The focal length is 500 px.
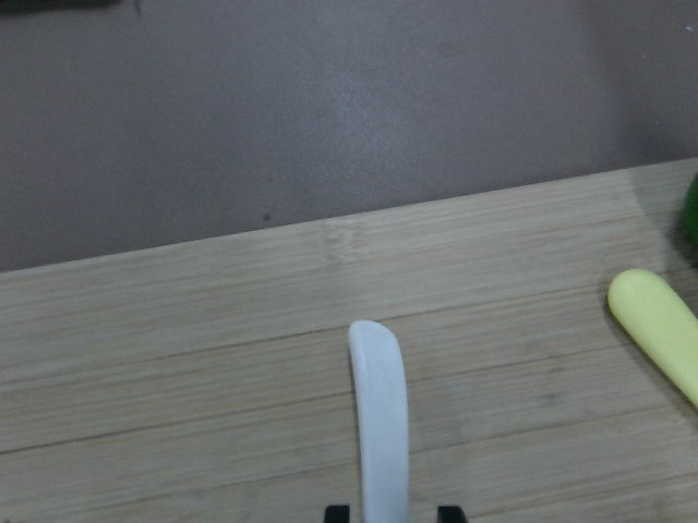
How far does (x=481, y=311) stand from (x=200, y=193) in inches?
4.82

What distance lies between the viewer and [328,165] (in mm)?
214

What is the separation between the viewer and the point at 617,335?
0.586 ft

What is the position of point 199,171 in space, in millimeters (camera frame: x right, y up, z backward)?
(-64, 37, -213)

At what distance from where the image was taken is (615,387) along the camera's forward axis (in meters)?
0.174

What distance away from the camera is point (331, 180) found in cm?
21.2

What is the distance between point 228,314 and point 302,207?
5.5 cm

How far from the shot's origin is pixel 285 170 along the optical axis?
0.213m

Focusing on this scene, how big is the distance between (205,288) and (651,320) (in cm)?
15.6

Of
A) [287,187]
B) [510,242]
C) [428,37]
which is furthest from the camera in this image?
[428,37]

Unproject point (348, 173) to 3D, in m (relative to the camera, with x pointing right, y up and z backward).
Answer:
(-0.001, 0.036, -0.213)

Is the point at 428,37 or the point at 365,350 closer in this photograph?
the point at 365,350

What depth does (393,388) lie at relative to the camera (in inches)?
6.49

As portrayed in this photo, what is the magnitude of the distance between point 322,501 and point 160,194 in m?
0.135

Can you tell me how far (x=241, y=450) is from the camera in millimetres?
169

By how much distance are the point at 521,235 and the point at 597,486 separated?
0.089 metres

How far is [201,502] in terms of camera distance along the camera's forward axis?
165 mm

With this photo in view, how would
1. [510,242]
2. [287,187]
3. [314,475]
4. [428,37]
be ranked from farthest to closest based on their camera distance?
[428,37], [287,187], [510,242], [314,475]

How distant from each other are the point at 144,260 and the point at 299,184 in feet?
0.223

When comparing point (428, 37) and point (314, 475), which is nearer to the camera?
point (314, 475)

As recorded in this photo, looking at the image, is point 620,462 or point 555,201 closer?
point 620,462

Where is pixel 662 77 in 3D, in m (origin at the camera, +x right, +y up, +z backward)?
(0.140, 0.082, -0.225)

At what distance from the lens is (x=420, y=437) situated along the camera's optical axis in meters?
0.170
